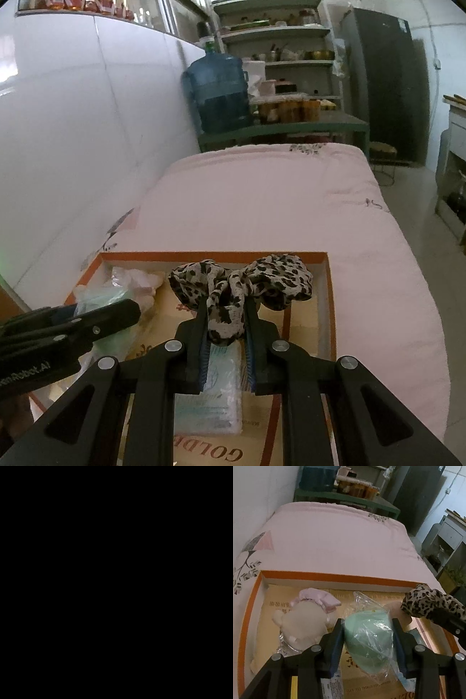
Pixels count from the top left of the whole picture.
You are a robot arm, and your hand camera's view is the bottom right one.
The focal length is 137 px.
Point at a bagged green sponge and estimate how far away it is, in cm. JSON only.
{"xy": [368, 643], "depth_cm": 9.5}
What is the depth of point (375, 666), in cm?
9.6
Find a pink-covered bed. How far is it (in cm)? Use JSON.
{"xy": [336, 547], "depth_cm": 30.6}
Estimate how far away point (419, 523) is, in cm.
211.3
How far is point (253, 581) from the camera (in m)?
0.167
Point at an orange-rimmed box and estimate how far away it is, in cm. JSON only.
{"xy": [334, 577], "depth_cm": 19.6}
